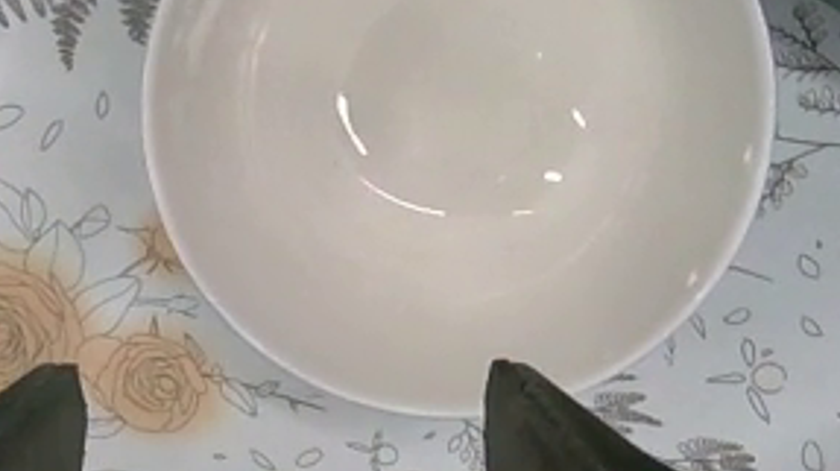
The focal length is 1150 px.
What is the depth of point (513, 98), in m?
0.270
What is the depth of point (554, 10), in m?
0.266
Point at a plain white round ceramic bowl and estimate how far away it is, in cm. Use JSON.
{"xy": [460, 98], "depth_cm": 27.2}
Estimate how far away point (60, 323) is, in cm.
29.7
